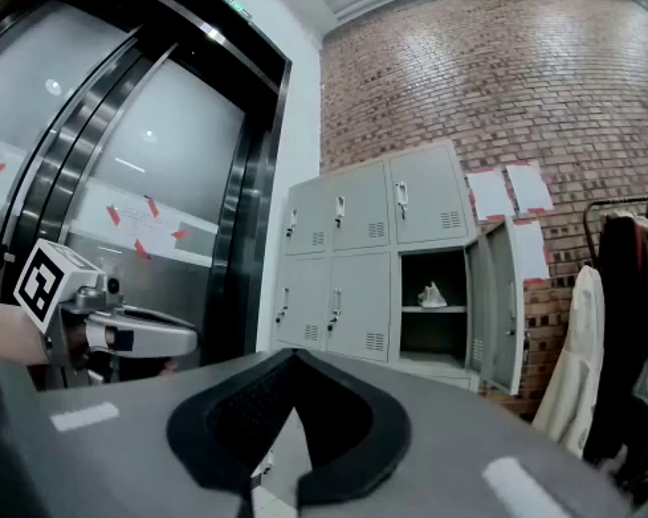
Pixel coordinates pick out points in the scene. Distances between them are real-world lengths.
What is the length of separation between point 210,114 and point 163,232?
819 millimetres

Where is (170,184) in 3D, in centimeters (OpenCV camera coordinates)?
(-74.1, -36.2, 77.1)

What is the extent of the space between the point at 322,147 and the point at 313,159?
23.6cm

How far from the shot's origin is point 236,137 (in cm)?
112.7

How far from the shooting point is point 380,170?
34.51 inches

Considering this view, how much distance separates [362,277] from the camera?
824 mm

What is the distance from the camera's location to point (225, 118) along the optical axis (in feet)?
3.463

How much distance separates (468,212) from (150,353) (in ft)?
2.966

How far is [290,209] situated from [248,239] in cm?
30.3

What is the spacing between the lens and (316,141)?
1612mm

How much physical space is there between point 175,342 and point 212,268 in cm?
91.2

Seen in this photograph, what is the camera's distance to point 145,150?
0.656 m

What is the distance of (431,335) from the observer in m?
0.964

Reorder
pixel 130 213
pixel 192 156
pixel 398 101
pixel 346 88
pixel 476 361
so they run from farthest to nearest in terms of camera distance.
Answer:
pixel 346 88, pixel 398 101, pixel 192 156, pixel 130 213, pixel 476 361

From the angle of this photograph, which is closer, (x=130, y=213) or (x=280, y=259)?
(x=130, y=213)

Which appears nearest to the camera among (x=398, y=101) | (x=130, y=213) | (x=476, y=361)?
(x=476, y=361)

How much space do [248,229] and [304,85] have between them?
1.668 meters

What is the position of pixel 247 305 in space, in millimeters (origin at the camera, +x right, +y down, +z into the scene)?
(-357, 221, 883)

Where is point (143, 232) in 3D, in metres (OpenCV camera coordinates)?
(-0.777, -0.112, 0.664)

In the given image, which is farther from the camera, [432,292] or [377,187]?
[377,187]

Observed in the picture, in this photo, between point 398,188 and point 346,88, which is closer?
point 398,188

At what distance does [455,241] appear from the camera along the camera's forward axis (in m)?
0.669

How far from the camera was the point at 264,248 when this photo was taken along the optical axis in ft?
3.251
